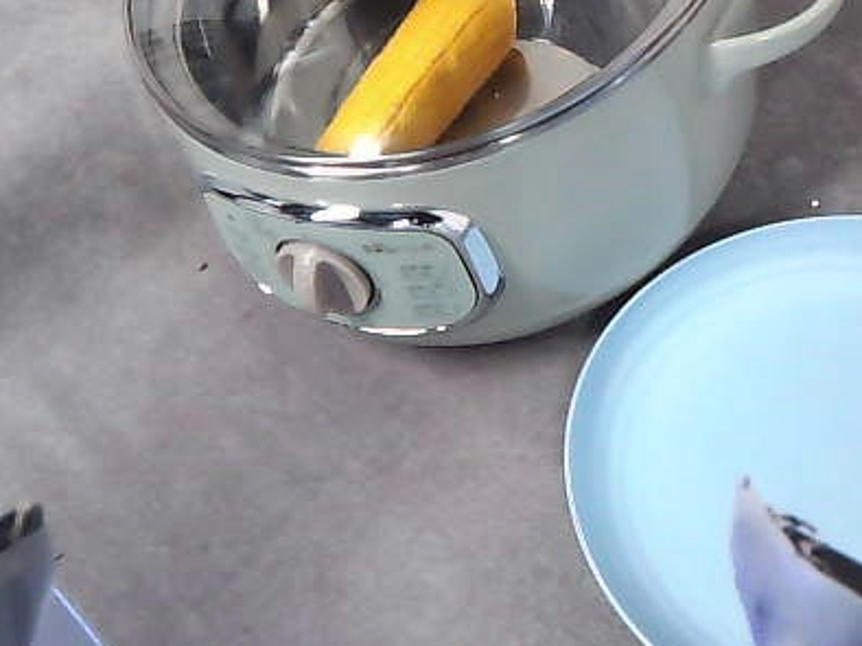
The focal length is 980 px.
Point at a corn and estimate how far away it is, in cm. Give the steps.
Pixel: (458, 31)
Opposite edges: (385, 44), (464, 105)
Apparent size = sqrt((464 - 385)^2 + (105 - 44)^2) = 100 px
Physical size: about 4.2 cm
Depth = focal length * physical size / apparent size = 980 * 4.2 / 100 = 41.2 cm
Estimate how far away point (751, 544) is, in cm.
12.2
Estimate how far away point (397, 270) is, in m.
0.36
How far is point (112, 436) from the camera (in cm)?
45.6
